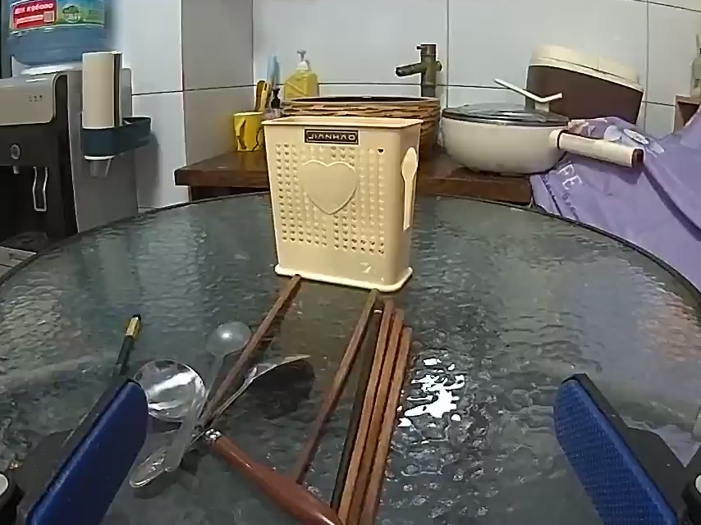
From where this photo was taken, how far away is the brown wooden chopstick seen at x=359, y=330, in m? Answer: 0.394 m
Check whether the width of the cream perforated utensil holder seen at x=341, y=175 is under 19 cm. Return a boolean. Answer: true
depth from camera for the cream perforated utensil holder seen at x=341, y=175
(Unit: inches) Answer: 18.0 in
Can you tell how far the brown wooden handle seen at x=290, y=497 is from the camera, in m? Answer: 0.214 m
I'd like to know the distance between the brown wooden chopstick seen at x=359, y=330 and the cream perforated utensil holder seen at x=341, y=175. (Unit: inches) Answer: 5.7 in
